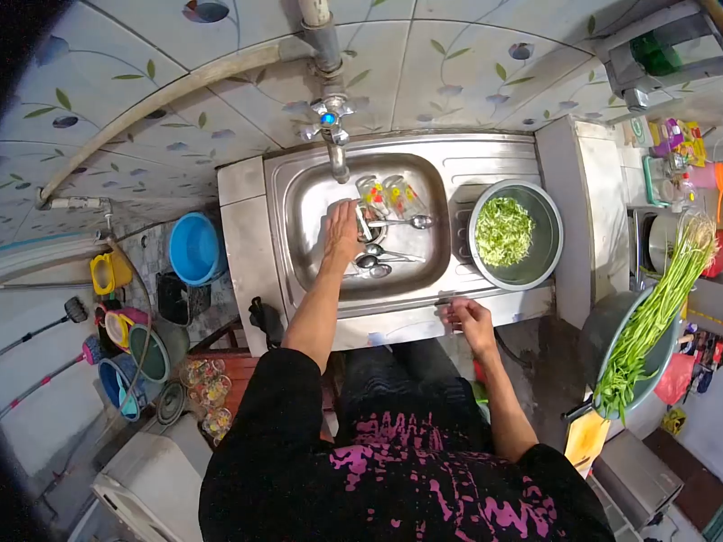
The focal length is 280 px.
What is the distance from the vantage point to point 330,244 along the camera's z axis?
0.61 m

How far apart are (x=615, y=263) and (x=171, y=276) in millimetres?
1714

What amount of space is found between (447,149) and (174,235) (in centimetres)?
117.7

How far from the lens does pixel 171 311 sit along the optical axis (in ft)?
4.06

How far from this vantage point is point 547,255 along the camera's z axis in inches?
20.62

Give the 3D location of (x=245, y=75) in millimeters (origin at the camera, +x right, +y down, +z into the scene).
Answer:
(-152, -240, 258)

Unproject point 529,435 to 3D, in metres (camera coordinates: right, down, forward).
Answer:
(0.268, 0.272, 0.333)

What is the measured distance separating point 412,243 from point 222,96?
1.859 feet

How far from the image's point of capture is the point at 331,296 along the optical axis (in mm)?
491

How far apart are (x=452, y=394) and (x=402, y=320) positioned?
0.21 m

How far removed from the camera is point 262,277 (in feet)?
2.08

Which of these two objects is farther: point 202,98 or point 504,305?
point 504,305

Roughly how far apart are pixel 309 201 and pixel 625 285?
0.83 meters

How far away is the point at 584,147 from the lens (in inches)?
15.53

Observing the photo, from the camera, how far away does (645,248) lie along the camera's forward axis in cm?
56.9

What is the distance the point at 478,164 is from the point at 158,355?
164.8cm

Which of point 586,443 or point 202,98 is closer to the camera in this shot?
point 202,98

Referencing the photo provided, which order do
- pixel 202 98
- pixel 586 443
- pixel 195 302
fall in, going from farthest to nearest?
pixel 195 302 → pixel 586 443 → pixel 202 98

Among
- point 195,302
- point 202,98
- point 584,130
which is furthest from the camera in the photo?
point 195,302

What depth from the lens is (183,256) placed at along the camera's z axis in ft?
3.64

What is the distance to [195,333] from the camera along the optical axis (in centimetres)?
139.5

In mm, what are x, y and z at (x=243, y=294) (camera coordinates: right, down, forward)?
(-292, 54, 637)
